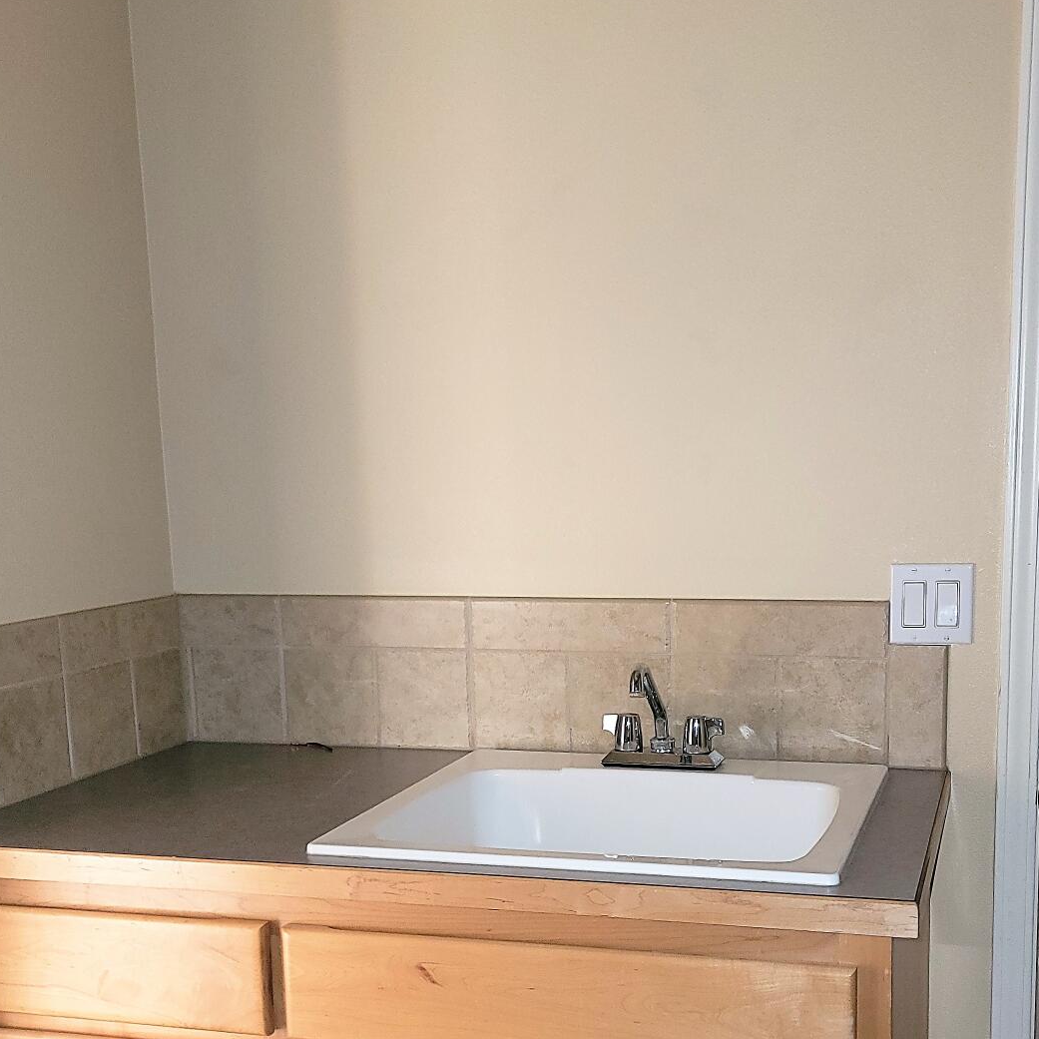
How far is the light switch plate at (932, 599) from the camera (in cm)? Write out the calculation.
Endpoints: (889, 605), (973, 605)
Real size ≈ 11.8 cm
Size in pixels = 973 − 889 = 84 px
Focal length ≈ 1440 px
Depth = focal length × real size / size in pixels = 1440 × 11.8 / 84 = 202.3 cm
